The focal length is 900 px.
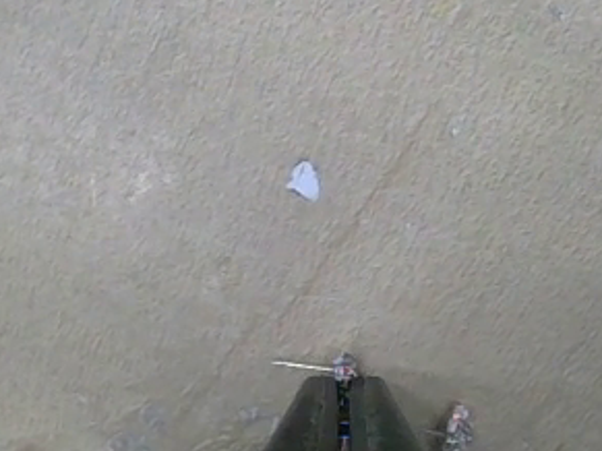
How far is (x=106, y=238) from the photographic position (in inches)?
5.91

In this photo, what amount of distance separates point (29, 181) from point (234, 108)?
36 millimetres

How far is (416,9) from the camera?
13.3 cm

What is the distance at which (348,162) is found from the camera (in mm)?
140

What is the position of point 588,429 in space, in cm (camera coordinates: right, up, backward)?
(4.8, -3.4, -14.6)

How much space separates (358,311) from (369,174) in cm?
2.3

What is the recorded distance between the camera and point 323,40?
0.136 metres

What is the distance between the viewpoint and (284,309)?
14.9cm

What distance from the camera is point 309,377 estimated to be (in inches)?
5.70

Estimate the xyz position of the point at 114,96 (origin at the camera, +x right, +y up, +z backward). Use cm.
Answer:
(-2.9, 2.0, -14.4)

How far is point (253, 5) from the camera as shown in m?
0.137

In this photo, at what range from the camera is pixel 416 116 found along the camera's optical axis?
13.7cm

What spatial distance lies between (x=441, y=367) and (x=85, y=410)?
0.208 feet

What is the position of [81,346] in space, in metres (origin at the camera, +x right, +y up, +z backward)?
(-0.038, -0.021, -0.156)

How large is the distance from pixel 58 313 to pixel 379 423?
0.065 m

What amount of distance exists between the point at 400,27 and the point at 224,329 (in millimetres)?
57

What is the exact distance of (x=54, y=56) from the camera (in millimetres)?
143
